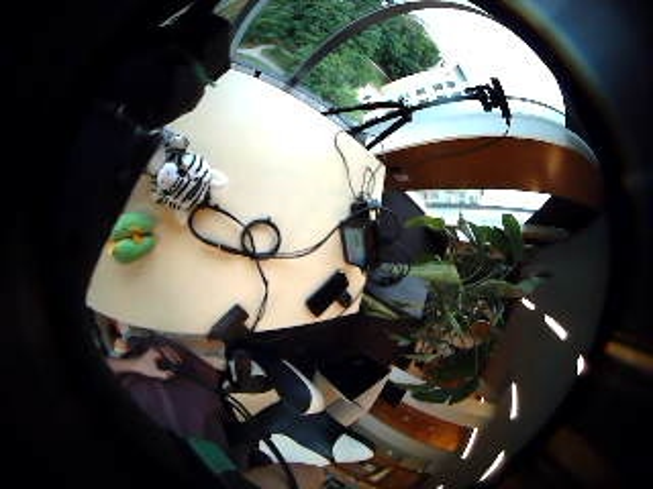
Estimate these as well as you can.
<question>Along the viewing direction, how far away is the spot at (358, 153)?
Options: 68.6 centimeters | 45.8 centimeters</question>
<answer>45.8 centimeters</answer>
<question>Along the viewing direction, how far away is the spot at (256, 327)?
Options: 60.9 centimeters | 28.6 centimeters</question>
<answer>28.6 centimeters</answer>
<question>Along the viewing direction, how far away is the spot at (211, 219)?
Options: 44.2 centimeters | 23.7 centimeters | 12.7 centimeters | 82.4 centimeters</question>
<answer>23.7 centimeters</answer>
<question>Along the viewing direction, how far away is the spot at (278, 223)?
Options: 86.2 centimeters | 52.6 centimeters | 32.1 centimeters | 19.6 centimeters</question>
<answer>32.1 centimeters</answer>
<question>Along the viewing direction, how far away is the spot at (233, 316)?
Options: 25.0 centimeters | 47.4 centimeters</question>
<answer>25.0 centimeters</answer>
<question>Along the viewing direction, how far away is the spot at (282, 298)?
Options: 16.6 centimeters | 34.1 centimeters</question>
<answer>34.1 centimeters</answer>
